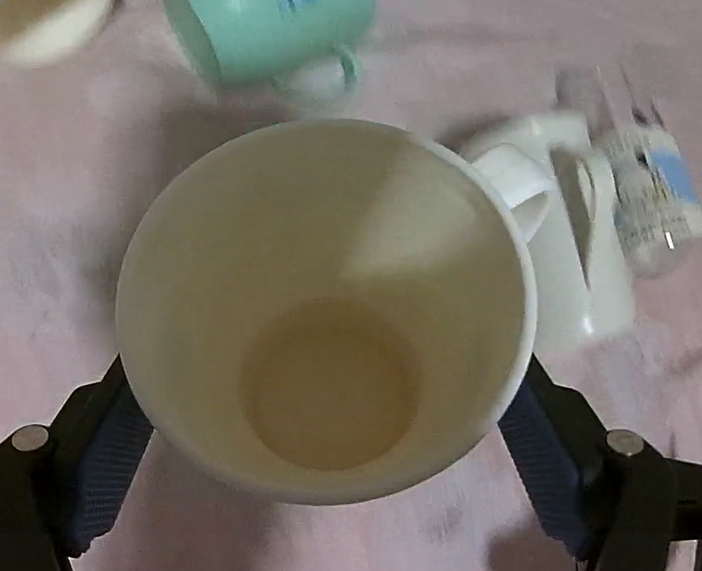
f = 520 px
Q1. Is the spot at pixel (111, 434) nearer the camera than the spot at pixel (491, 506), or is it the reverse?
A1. The spot at pixel (111, 434)

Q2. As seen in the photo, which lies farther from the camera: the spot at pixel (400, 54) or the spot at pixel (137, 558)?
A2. The spot at pixel (400, 54)

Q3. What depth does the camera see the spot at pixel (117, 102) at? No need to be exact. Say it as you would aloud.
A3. Twenty-four centimetres

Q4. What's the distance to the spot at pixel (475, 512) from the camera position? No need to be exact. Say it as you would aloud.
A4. Twenty-five centimetres

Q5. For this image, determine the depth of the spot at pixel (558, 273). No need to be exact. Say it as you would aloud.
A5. Twenty-three centimetres

